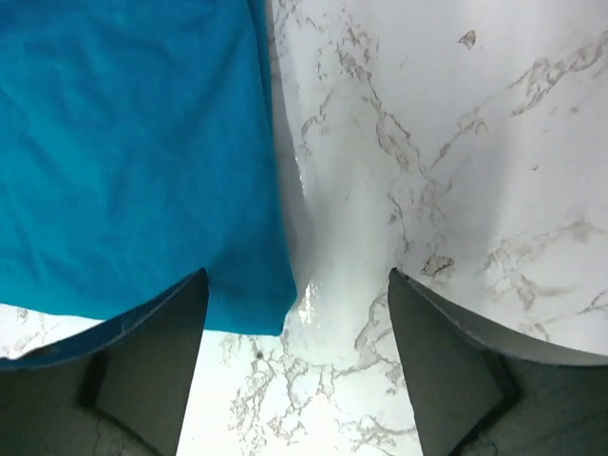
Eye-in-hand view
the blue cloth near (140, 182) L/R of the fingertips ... left
